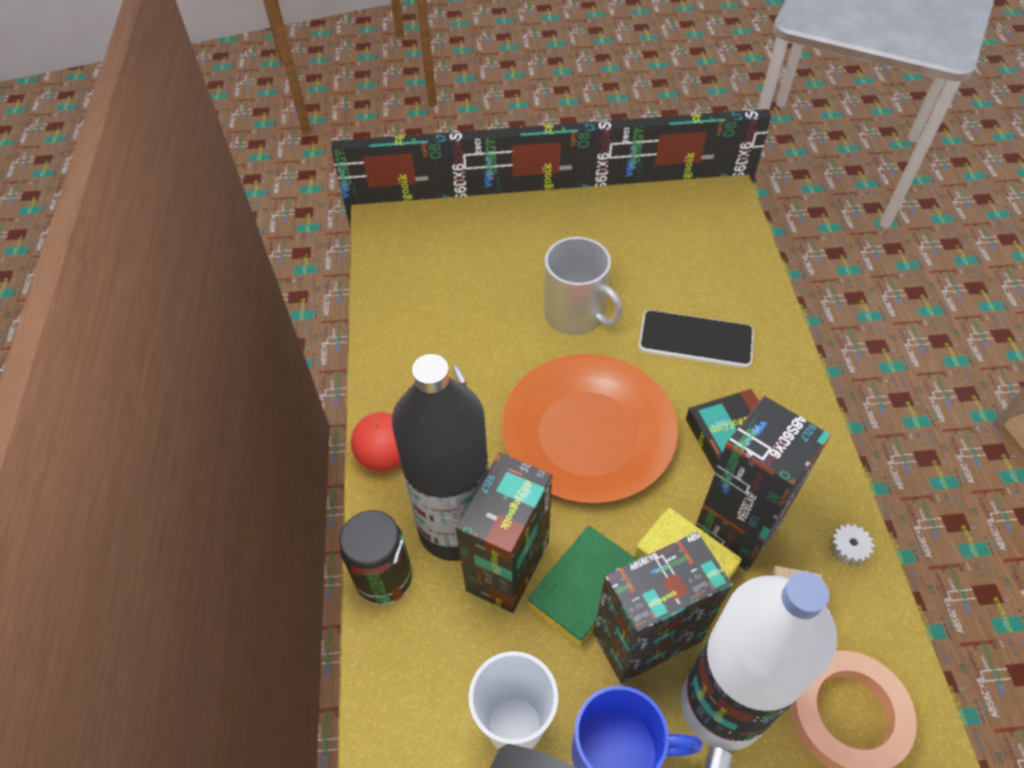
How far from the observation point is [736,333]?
3.676ft

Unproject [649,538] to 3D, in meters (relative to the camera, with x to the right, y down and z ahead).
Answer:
(0.152, 0.171, 0.918)

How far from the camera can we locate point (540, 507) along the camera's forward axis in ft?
2.721

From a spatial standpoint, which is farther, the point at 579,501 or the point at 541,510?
the point at 579,501

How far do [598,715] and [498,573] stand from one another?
0.178 m

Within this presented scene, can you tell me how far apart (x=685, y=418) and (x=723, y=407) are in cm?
5.1

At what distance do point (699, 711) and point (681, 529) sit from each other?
20.2 centimetres

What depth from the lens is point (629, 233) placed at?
124.5 cm

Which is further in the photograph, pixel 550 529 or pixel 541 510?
pixel 550 529

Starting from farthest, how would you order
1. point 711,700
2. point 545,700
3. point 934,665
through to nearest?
point 934,665
point 545,700
point 711,700

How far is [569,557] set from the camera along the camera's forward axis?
3.017 ft

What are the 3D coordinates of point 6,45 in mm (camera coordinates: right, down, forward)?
(-1524, -1020, 2498)

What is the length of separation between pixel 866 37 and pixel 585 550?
1.510 meters

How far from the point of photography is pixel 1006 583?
1.591 meters

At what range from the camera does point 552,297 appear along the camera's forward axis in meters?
1.092

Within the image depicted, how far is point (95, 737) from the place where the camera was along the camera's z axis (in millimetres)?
664

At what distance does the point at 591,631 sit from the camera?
0.889 metres

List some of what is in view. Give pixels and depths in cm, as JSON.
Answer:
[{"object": "sponge", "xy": [578, 584], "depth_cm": 90.1}, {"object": "mug", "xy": [625, 732], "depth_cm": 83.3}]
